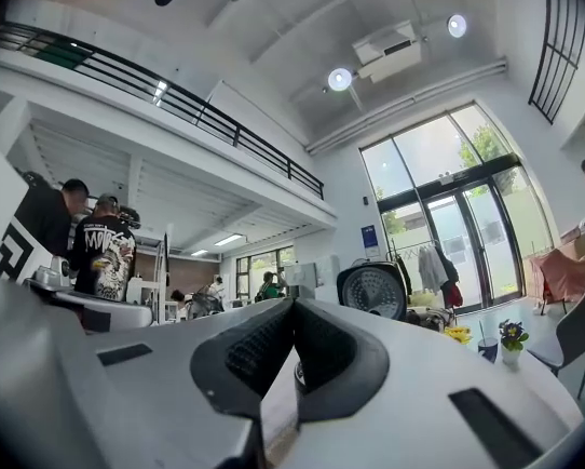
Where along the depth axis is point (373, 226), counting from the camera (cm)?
327.1 centimeters

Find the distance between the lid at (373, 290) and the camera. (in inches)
21.5 inches

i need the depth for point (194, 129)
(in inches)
57.7 inches

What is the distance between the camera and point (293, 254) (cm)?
490.4 centimeters

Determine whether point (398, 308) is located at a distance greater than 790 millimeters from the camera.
no

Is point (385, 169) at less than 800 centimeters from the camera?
yes

